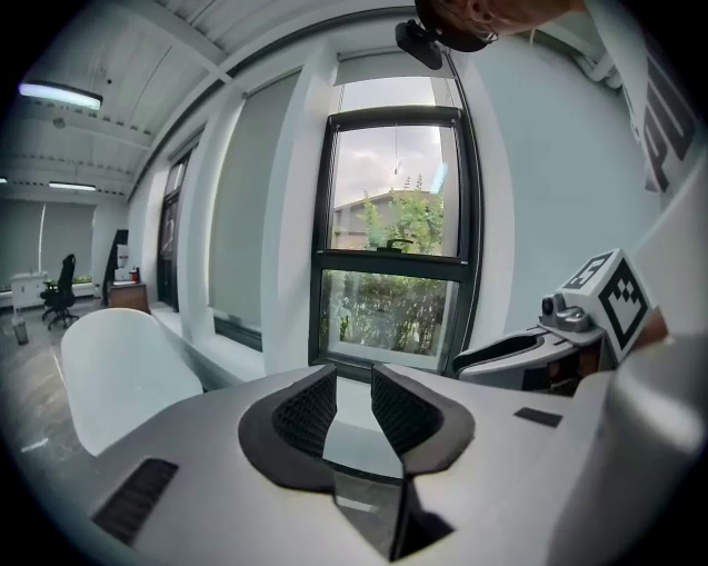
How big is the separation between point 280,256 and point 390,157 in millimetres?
751

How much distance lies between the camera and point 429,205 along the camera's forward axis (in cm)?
73.6

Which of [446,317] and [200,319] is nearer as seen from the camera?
[446,317]

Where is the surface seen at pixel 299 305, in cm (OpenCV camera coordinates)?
(-25.2, 10.3, 75.6)

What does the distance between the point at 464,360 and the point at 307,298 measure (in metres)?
0.75

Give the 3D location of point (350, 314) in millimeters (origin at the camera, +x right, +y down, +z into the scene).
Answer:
(-19, 181, 968)

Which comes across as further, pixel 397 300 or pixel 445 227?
pixel 397 300

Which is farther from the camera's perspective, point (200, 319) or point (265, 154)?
point (200, 319)

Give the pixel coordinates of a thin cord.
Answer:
[396,155]

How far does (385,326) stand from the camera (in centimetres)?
91.6

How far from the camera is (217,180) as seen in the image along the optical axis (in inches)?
37.76

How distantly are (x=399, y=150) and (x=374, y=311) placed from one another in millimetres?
892

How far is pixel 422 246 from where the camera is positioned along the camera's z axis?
0.77 m

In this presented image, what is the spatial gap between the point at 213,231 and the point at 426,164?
1397 mm

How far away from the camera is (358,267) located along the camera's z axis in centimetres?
80.2

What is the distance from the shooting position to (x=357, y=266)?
803 millimetres

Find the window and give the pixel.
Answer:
(395,242)

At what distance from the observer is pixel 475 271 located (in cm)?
61.4

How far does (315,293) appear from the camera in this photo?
89.8 centimetres
